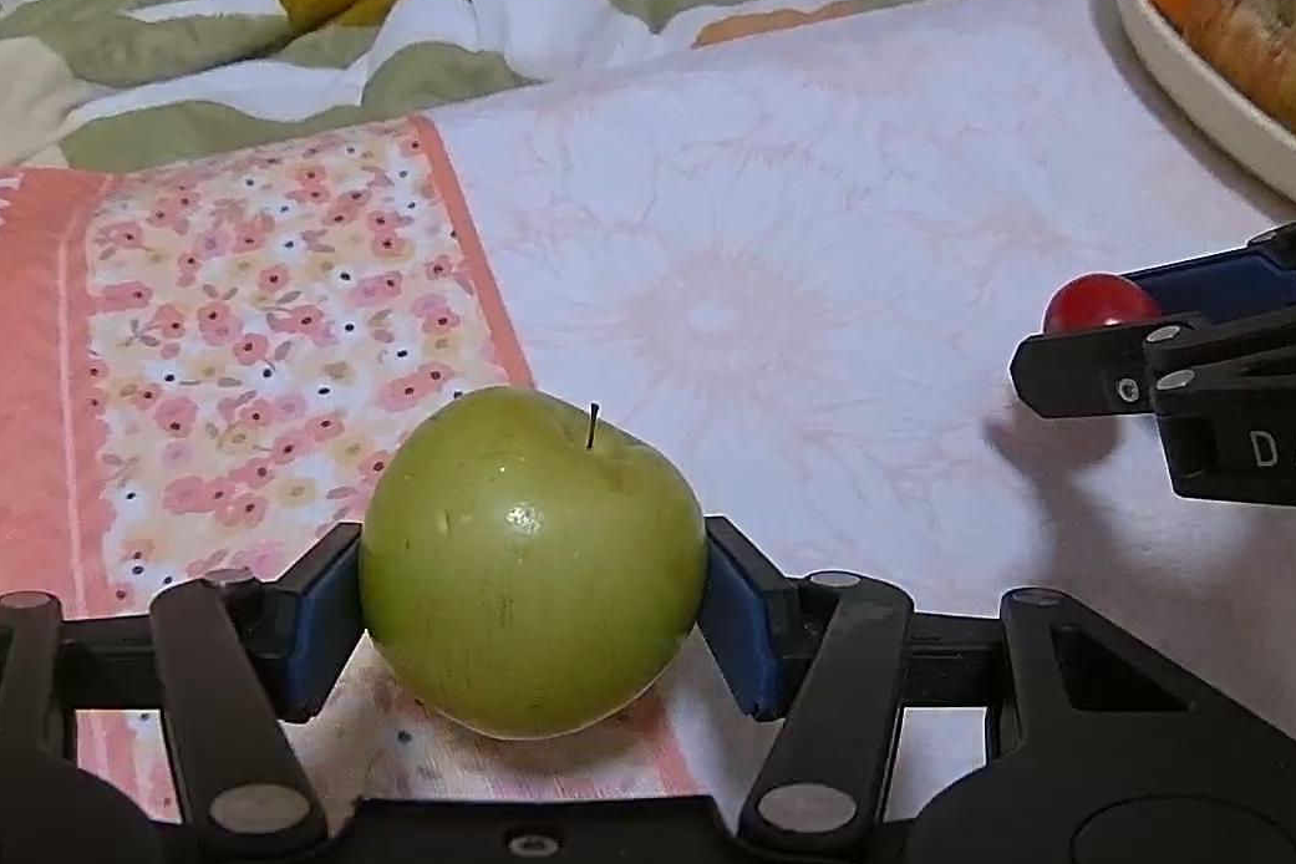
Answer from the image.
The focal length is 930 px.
In the camera image, which one lacks the other on its left side: the small red fruit at (1097, 298) or the green apple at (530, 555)?
A. the small red fruit
B. the green apple
B.
Suppose the frame were flipped horizontally; would the green apple then be leftward of the small red fruit at (1097, 298)?
A. no
B. yes
A.
